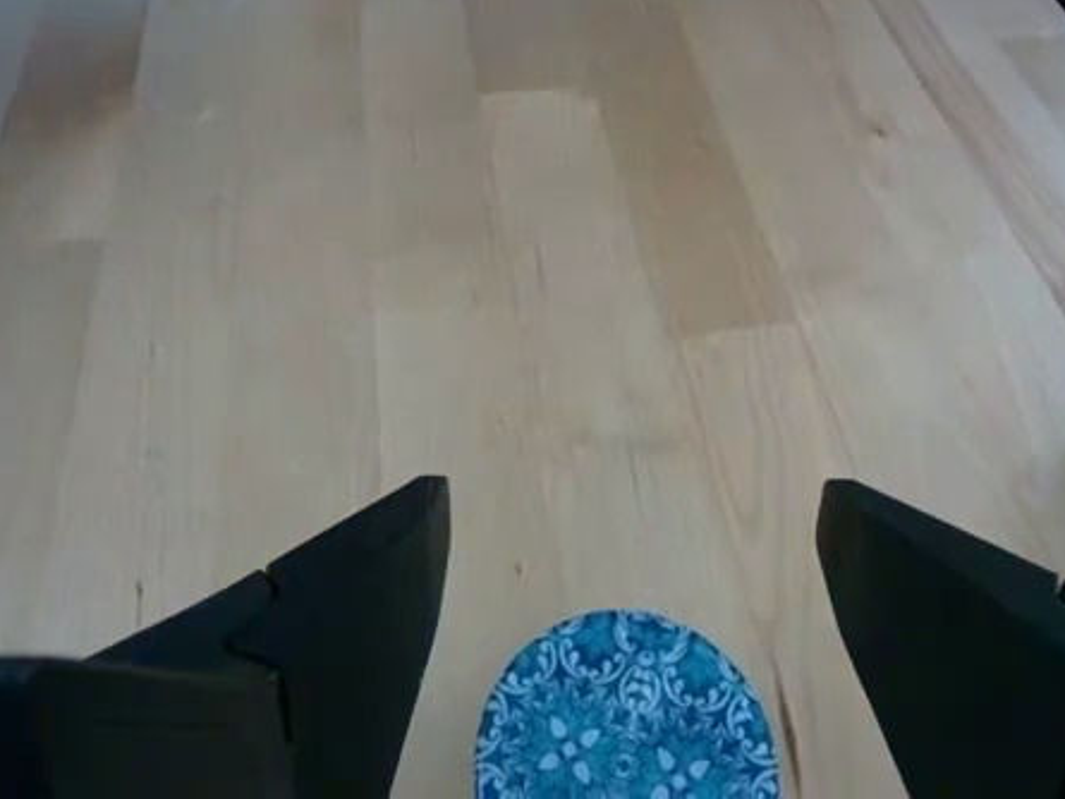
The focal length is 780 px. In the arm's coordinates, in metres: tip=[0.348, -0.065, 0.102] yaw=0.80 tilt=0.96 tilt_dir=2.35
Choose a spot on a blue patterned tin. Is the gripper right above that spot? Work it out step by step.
Blue patterned tin: pixel (623, 709)
Going straight down, the gripper lands at: (598, 653)
Offset right in the picture ≈ 0.005 m
Offset up in the picture ≈ -0.012 m
Picture right, in the arm's axes = (cos(yaw), sin(yaw)) = (cos(0.80), sin(0.80)) = (0.697, 0.717)
Picture up, in the arm's axes = (-sin(yaw), cos(yaw)) = (-0.717, 0.697)
Move = offset right · picture right + offset up · picture up = 0.005 · (0.697, 0.717) + (-0.012) · (-0.717, 0.697) = (0.012, -0.005) m
Target = tip + move = (0.348, -0.065) + (0.012, -0.005) = (0.360, -0.070) m
Distance to move = √(0.012² + (-0.005)²) = 0.013 m
Lined up (within 0.02 m)? 0.013 < 0.02, so yes
